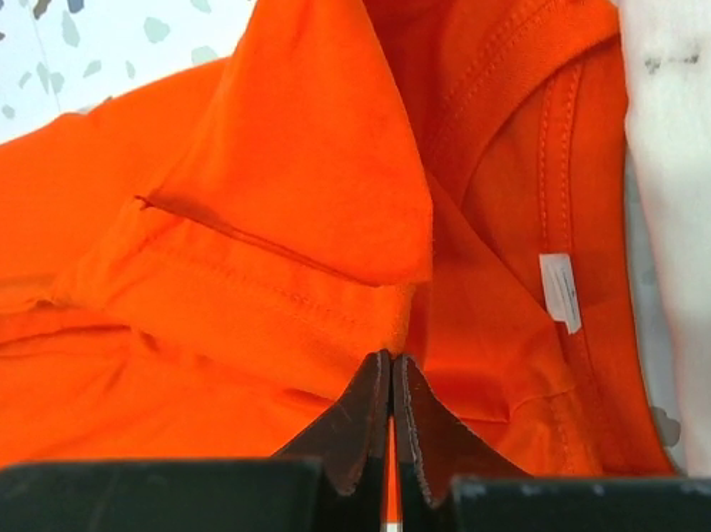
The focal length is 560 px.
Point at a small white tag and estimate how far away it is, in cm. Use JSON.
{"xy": [558, 280], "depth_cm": 20.8}
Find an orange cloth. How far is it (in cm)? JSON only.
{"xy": [172, 270], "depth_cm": 22.1}
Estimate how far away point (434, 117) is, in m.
0.213
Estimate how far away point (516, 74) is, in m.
0.196
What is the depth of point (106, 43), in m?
0.267
